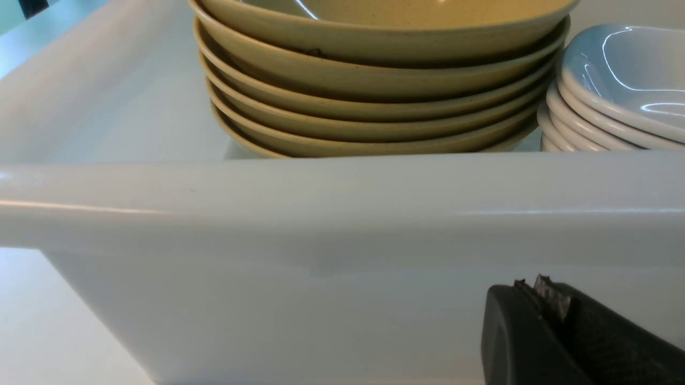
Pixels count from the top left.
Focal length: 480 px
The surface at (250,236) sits 13.6 centimetres from the camera.
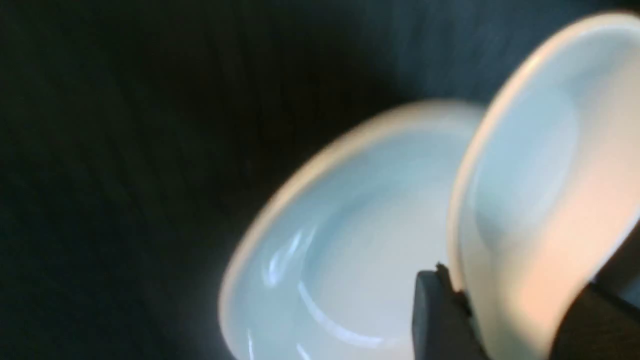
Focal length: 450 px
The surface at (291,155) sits 18.1 centimetres from the camera.
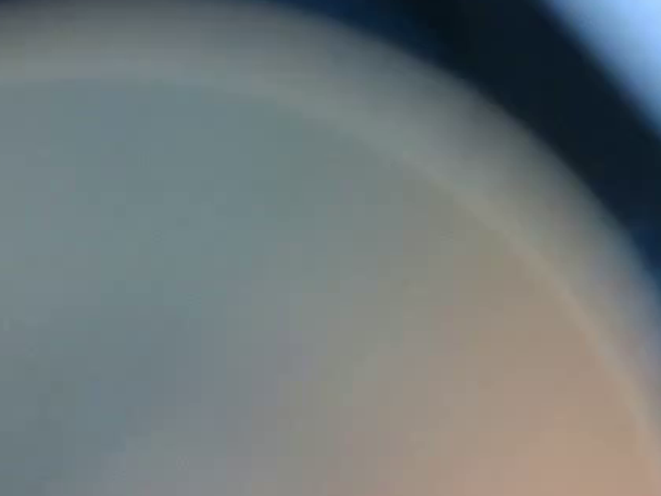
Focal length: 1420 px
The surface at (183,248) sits 32.1 centimetres from the camera.
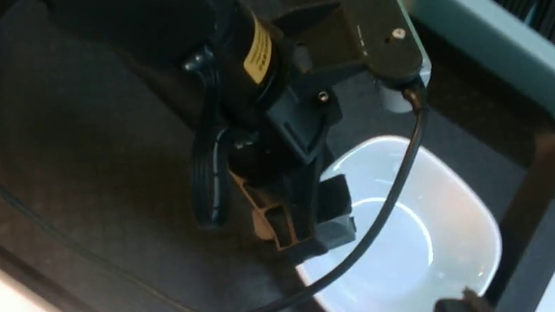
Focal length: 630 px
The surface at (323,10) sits 32.0 centimetres from the camera.
